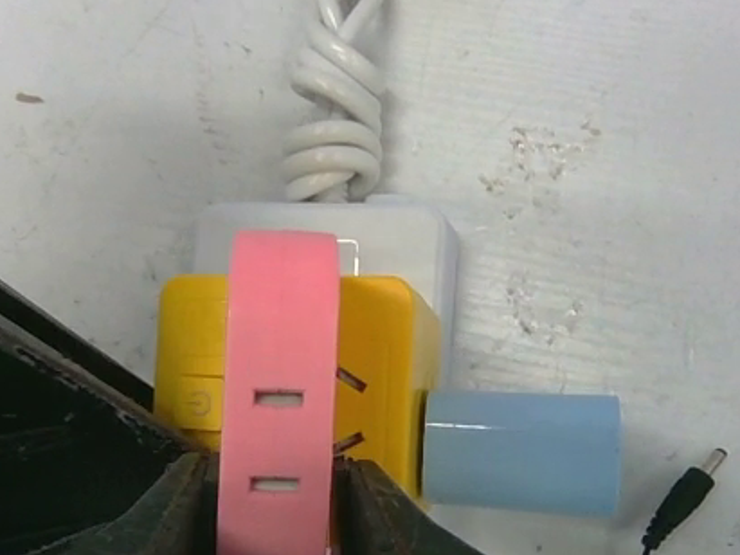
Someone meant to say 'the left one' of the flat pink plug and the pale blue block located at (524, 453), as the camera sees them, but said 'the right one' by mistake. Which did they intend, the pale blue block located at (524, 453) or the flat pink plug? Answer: The flat pink plug.
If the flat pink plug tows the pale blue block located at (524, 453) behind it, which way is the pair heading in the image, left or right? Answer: Left.
